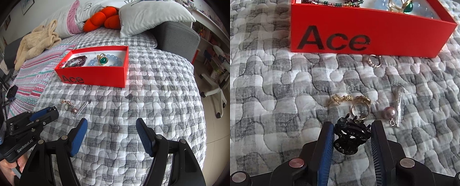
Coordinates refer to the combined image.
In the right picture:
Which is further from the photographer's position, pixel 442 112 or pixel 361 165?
pixel 442 112

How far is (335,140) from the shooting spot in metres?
0.128

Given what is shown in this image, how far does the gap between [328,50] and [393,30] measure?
69 mm

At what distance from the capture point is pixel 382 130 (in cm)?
10.7

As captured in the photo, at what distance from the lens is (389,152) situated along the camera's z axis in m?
0.088

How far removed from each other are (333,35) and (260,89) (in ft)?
0.275

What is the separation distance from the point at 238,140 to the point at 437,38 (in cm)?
22.2

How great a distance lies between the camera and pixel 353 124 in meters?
0.123

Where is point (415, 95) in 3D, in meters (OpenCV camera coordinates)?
(0.071, 0.004, 0.186)

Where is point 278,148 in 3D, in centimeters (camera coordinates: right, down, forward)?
(-4.9, 4.2, 13.0)

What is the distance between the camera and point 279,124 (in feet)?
0.462

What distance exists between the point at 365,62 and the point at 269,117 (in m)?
0.111

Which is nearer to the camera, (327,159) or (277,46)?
(327,159)

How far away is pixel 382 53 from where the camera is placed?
0.207m

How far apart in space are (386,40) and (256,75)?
134 mm

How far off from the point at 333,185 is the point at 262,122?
71 mm

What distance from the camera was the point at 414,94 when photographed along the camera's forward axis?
18.7cm

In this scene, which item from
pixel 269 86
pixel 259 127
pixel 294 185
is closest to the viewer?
pixel 294 185

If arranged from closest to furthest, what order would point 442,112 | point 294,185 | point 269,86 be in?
1. point 294,185
2. point 269,86
3. point 442,112

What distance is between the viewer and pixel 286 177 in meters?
0.071

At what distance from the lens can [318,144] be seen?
95mm

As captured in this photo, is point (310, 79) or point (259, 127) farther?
point (310, 79)

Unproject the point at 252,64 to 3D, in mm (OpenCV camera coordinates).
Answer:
(-89, -25, 167)
